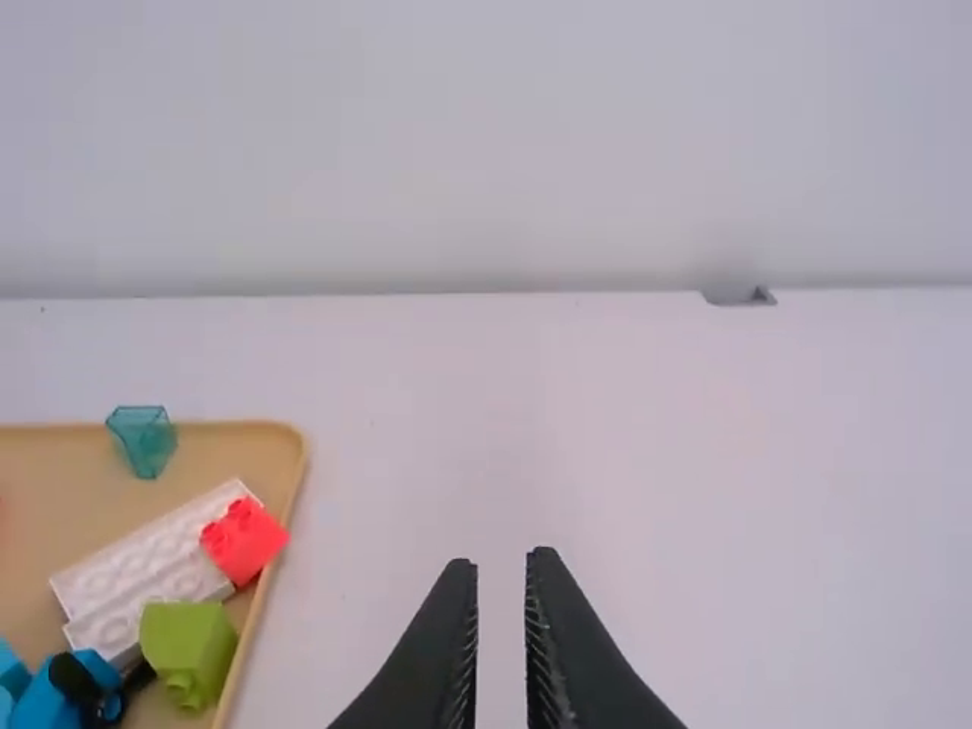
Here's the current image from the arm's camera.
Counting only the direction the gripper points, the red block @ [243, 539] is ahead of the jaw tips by 154 mm.
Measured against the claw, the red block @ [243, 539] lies left.
